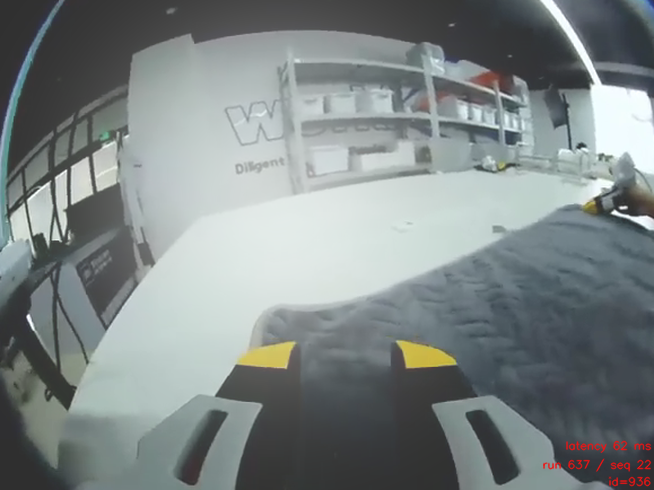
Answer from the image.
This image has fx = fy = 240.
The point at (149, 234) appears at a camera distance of 2.00 metres.
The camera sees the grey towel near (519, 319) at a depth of 0.13 metres.
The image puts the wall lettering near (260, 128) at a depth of 2.25 metres.
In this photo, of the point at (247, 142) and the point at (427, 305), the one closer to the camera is the point at (427, 305).
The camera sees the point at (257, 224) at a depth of 0.55 metres.
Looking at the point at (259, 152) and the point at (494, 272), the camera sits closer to the point at (494, 272).
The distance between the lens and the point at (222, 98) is 1.99 metres.
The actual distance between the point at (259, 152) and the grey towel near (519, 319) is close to 2.56 metres.
